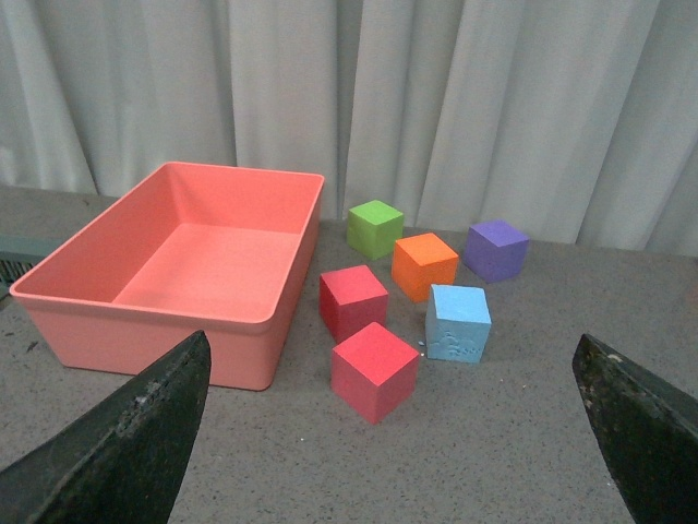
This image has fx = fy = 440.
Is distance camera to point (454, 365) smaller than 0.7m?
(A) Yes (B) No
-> A
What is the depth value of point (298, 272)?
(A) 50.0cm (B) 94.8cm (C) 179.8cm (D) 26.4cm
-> A
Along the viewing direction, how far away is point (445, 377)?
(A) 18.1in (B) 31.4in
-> A
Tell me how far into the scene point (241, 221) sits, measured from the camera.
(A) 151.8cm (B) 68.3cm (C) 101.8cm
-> B
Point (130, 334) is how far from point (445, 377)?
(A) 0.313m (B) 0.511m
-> A
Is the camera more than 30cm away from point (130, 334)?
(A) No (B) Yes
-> B
